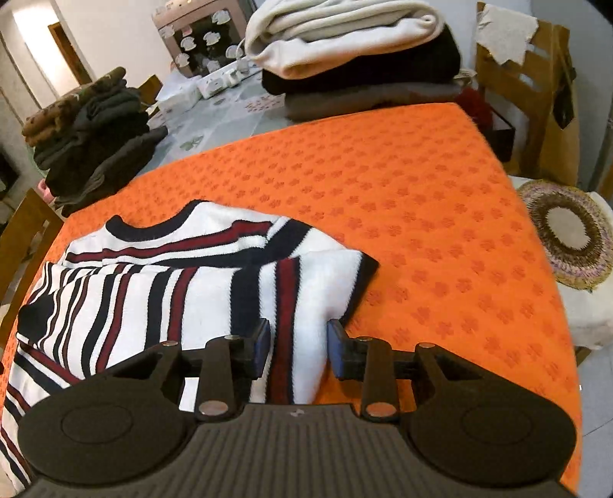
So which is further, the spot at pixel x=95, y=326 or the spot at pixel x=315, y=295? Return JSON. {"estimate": "spot at pixel x=95, y=326"}
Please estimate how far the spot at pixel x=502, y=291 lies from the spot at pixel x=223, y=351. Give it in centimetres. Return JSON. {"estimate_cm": 17.8}
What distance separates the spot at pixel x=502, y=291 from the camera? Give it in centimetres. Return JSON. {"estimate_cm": 15.8}
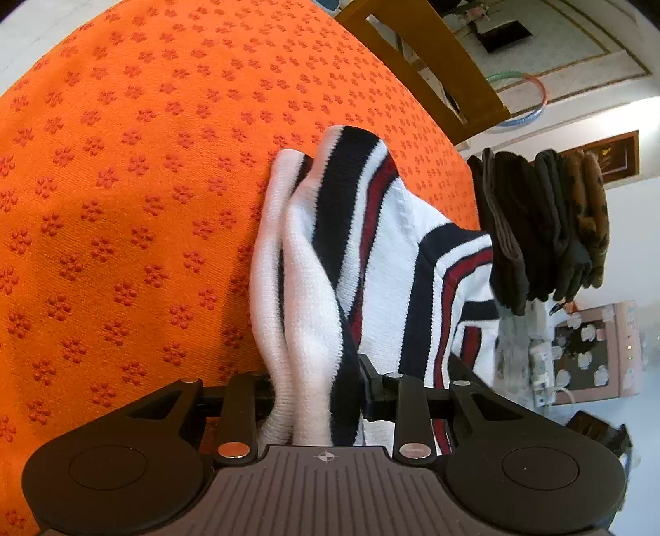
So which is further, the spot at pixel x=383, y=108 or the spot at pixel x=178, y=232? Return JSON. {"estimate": "spot at pixel x=383, y=108"}
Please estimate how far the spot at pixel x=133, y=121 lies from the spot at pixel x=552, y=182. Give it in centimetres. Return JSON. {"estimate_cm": 56.4}
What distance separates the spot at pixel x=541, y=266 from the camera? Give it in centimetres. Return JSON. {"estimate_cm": 45.4}
